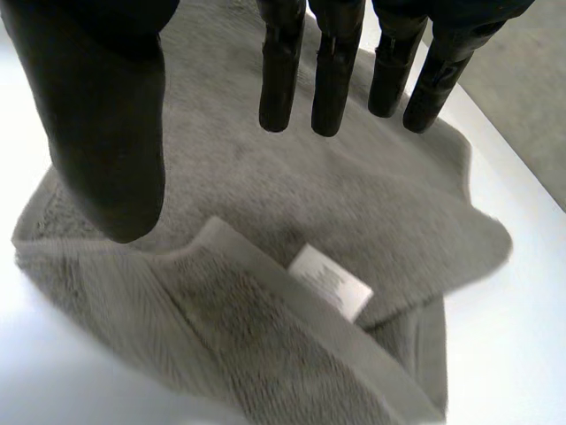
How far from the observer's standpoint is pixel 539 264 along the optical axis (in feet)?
1.59

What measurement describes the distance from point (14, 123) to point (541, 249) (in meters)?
0.71

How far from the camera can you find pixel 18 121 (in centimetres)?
39.4

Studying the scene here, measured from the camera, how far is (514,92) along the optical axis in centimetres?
68.5

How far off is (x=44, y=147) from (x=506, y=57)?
0.82 metres

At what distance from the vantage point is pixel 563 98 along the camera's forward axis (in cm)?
61.9

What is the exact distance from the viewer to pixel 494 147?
653 millimetres

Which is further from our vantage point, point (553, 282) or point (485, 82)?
point (485, 82)

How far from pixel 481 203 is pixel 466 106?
0.911 ft

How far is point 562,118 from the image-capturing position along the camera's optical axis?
2.032 ft

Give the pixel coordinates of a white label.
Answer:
[331,281]

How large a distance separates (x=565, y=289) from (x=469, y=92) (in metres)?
0.47

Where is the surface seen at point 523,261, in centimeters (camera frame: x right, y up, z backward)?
(33.8, -7.2, -48.0)

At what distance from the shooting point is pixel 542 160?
0.64 meters

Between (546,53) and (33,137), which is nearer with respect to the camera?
(33,137)

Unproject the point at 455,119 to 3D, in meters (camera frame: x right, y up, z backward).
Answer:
(0.332, 0.172, -0.656)

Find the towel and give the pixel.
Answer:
[371, 195]

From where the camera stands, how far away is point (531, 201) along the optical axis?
1.927 ft
